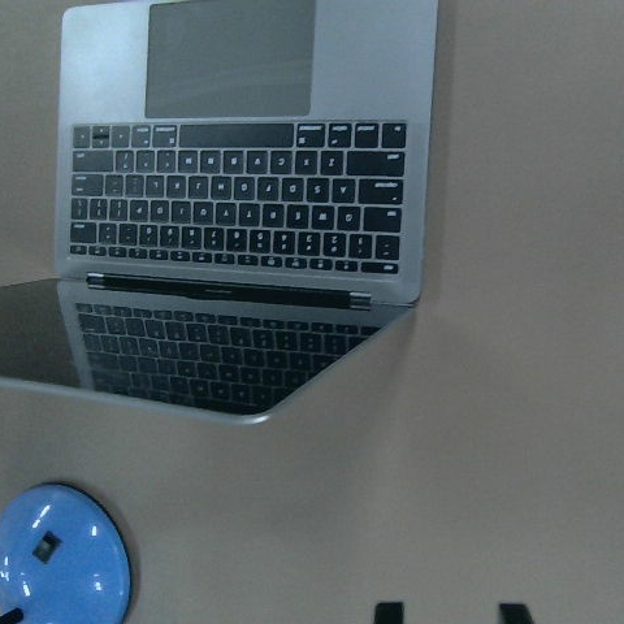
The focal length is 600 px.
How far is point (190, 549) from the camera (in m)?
0.466
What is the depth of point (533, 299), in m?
0.383
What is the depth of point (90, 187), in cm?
47.1
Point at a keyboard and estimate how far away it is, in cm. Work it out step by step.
Position in the image: (303, 198)
Opposite edges: (237, 124), (237, 267)
Size in the image = 267 − 124 = 143 px
Actual size ≈ 10.2 cm
Distance = focal length × actual size ÷ size in the image = 600 × 10.2 ÷ 143 = 42.8 cm
